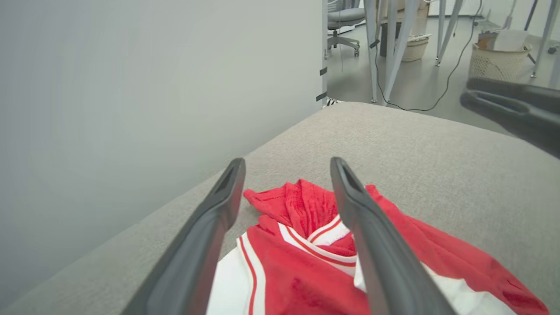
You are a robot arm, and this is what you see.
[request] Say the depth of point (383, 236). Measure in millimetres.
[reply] approximately 66 mm
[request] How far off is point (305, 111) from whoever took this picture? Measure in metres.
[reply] approximately 0.782 m
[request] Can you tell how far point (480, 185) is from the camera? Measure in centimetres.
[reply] approximately 31.3 cm
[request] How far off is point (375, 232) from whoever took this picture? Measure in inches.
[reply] approximately 2.7 in
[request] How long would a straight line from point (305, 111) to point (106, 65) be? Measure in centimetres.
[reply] approximately 57.7 cm
